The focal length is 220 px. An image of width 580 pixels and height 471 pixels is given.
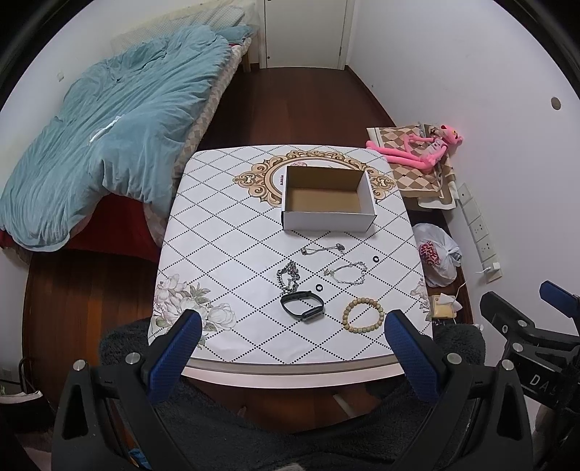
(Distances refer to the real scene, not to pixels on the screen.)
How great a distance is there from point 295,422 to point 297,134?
4.905 ft

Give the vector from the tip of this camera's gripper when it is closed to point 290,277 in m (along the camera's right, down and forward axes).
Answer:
(-0.001, 0.024, 0.286)

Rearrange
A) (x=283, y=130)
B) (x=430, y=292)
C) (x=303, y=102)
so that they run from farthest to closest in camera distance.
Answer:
(x=303, y=102) > (x=283, y=130) > (x=430, y=292)

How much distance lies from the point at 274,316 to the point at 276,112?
1480 mm

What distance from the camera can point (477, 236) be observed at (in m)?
0.70

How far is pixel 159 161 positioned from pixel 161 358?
20.10 inches

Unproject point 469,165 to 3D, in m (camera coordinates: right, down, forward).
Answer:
(0.768, -0.347, 0.683)

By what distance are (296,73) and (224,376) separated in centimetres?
246.8

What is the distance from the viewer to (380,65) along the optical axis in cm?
119.4

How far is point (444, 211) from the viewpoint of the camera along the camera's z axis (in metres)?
0.92

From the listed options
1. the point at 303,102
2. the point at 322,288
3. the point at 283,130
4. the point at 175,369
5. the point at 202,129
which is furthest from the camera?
the point at 303,102

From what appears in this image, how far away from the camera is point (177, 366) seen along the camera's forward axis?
7.8cm

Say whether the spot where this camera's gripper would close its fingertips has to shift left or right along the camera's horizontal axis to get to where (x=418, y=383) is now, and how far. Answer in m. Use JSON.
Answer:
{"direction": "right", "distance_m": 0.053}

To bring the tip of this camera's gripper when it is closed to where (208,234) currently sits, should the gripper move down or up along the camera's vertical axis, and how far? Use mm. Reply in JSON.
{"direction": "up", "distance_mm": 59}

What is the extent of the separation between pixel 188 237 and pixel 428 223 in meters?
1.05

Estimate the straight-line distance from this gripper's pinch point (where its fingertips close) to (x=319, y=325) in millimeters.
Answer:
275

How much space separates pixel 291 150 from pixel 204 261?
1.209ft

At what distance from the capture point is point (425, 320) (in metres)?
0.38

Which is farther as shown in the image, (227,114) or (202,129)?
(227,114)

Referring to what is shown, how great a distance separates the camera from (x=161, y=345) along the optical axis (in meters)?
0.07

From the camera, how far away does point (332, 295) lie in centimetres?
40.3

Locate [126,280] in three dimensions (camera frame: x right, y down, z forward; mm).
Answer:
(-794, 165, 846)

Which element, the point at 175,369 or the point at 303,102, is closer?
the point at 175,369

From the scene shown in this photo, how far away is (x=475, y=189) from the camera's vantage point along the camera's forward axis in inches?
26.72

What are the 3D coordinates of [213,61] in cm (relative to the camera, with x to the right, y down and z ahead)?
(-36.0, -85.4, 71.7)

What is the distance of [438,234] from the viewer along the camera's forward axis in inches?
32.06
